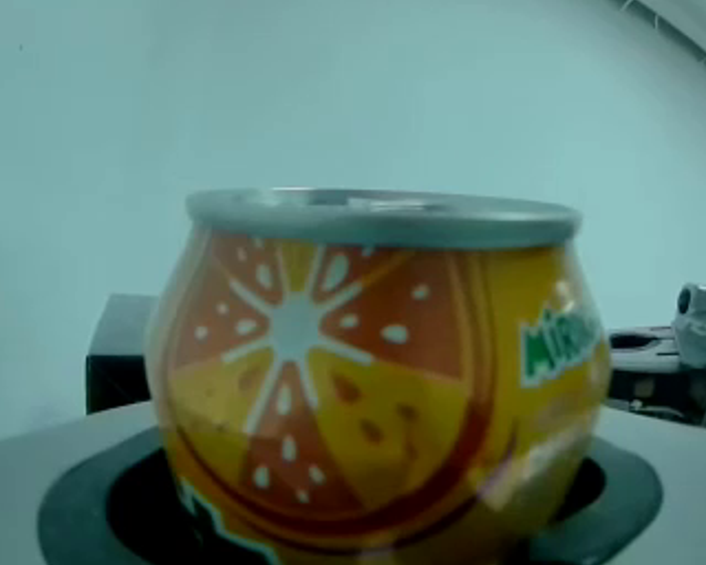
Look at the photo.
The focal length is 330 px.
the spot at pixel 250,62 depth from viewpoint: 843 mm
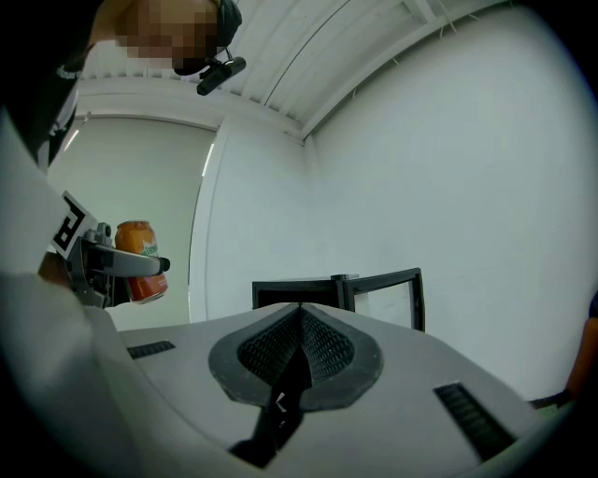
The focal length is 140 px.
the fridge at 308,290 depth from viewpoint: 441 mm
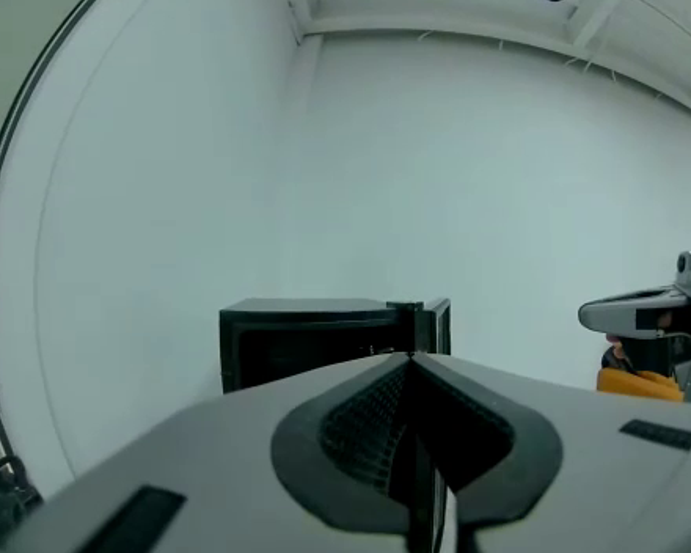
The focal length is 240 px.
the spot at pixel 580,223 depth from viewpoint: 924 mm
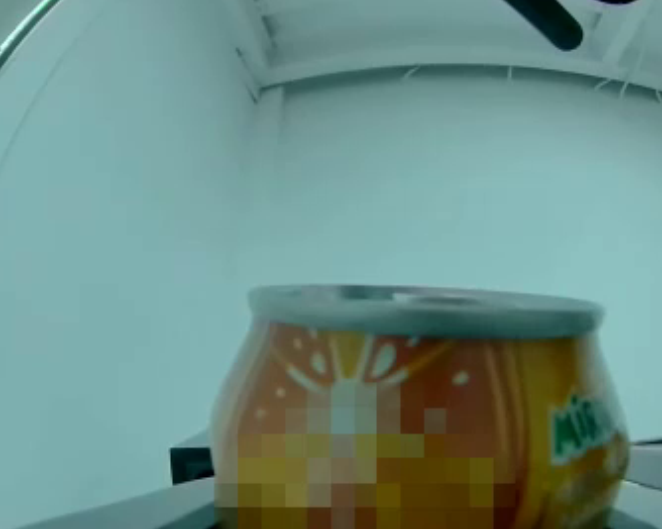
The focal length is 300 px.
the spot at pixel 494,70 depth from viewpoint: 1450 mm
